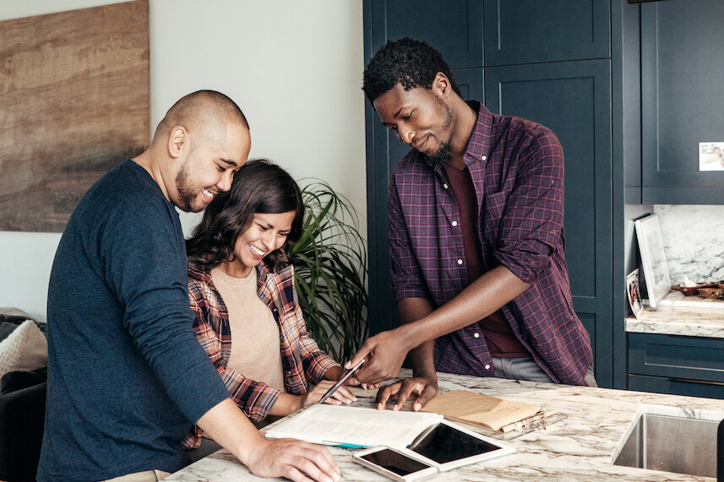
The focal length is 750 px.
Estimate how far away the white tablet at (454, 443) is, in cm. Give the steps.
Edges: (407, 447), (514, 451)
Real size: about 19.6 cm
Size in the image = sqrt((514 - 407)^2 + (451 - 447)^2) = 107 px
Distance = focal length * real size / size in the image = 750 * 19.6 / 107 = 137.4 cm
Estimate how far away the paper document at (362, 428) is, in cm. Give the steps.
Edges: (261, 431), (443, 417)
Real size: about 36.1 cm
Size in the image = sqrt((443 - 261)^2 + (431 - 417)^2) = 183 px
Distance = focal length * real size / size in the image = 750 * 36.1 / 183 = 148.0 cm
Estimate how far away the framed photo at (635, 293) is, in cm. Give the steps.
Edges: (631, 272), (637, 318)
Real size: about 17.4 cm
Size in the image = sqrt((637 - 631)^2 + (318 - 272)^2) = 46 px
Distance = focal length * real size / size in the image = 750 * 17.4 / 46 = 283.7 cm
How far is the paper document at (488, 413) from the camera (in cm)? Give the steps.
Edges: (421, 410), (541, 407)
Real size: about 24.7 cm
Size in the image = sqrt((541 - 421)^2 + (410 - 407)^2) = 120 px
Distance = focal length * real size / size in the image = 750 * 24.7 / 120 = 154.4 cm
